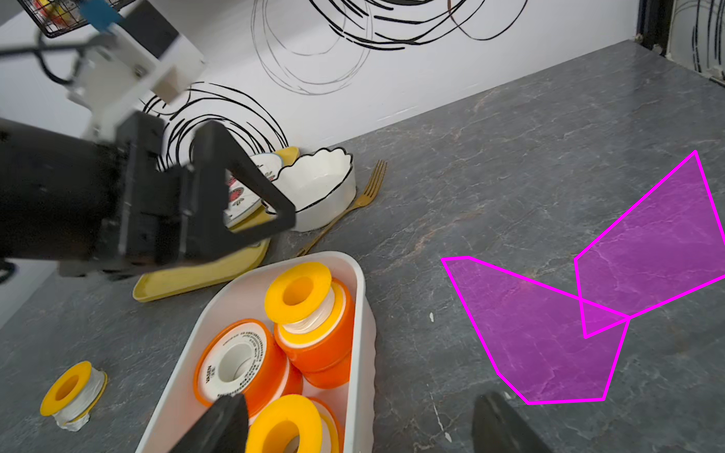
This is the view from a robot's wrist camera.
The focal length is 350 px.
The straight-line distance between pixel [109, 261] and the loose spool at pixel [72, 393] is 33.6 cm.
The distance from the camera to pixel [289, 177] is 52.7 cm.
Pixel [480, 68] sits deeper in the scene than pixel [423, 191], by 13.1 cm.
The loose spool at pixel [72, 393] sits 37.9 cm from the camera.
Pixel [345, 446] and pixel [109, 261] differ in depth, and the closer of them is pixel [109, 261].
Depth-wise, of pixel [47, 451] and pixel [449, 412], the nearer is pixel [449, 412].
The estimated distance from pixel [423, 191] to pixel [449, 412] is 25.0 cm.
